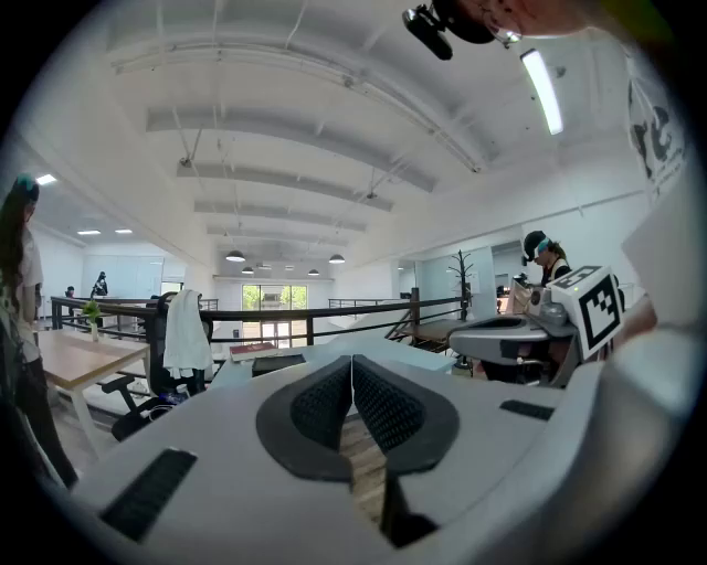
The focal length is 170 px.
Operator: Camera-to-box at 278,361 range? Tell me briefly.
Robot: Looks like 0.74 m.
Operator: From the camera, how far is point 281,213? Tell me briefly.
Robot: Looks like 4.88 m.
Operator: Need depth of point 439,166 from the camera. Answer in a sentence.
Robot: That's 2.96 m.
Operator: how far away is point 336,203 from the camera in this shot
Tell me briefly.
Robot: Roughly 4.80 m from the viewpoint.
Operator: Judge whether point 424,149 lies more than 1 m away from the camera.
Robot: Yes
